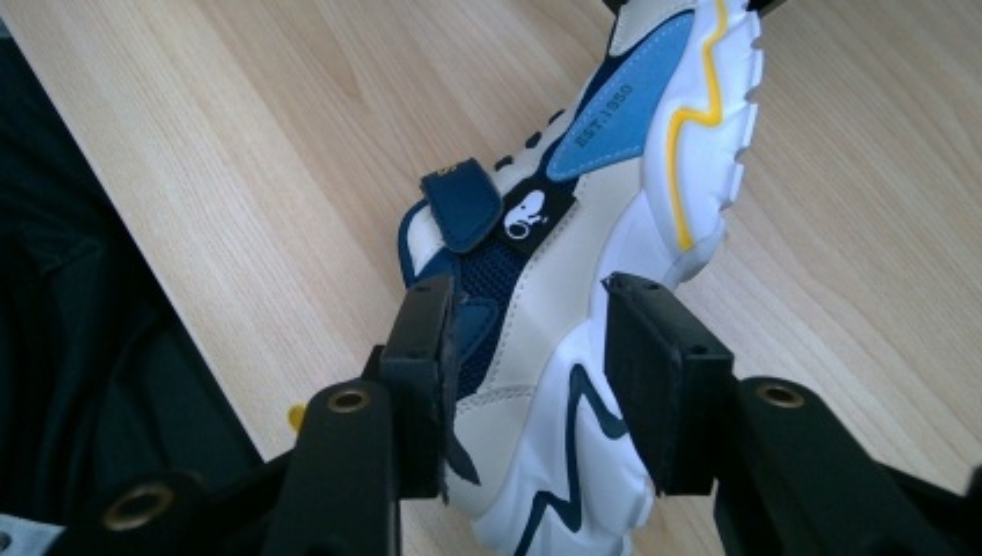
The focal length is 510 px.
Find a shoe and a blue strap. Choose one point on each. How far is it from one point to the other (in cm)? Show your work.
Shoe: pixel (601, 202), depth ≈ 14.8 cm
Blue strap: pixel (459, 188), depth ≈ 16.2 cm
Gap across the image ≈ 4.3 cm
Depth gap = 16.2 − 14.8 = 1.4 cm
Distance = √(gap across the image² + depth gap²) = √(4.3² + 1.4²) = 4.5 cm
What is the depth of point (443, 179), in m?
0.168
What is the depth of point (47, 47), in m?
0.247
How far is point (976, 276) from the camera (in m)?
0.227
